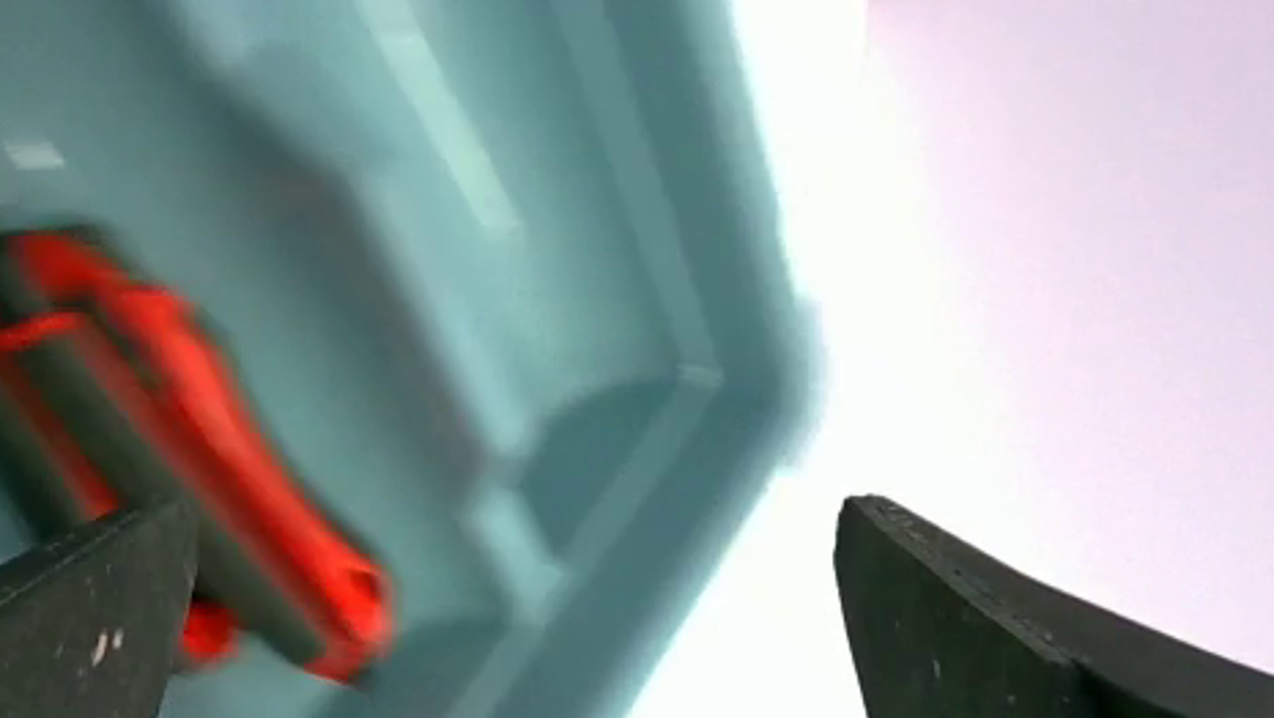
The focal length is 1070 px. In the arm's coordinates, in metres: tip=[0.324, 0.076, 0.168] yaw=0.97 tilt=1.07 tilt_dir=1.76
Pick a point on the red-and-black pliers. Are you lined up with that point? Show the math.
Red-and-black pliers: at (86, 376)
Where the gripper would land, going straight down: (63, 408)
Offset right in the image ~ 0.003 m
Offset up in the image ~ 0.006 m
Image right, in the arm's axes = (cos(yaw), sin(yaw)) = (cos(0.97), sin(0.97)) = (0.565, 0.825)
Image up, in the arm's axes = (-sin(yaw), cos(yaw)) = (-0.825, 0.565)
Move = offset right * image right + offset up * image up = 0.003 * (0.565, 0.825) + 0.006 * (-0.825, 0.565) = (-0.003, 0.006) m
Goal = tip + move = (0.324, 0.076) + (-0.003, 0.006) = (0.321, 0.082) m
Distance to move = sqrt((-0.003)**2 + 0.006**2) = 0.007 m
Lined up (within 0.02 m)? 0.007 < 0.02, so yes
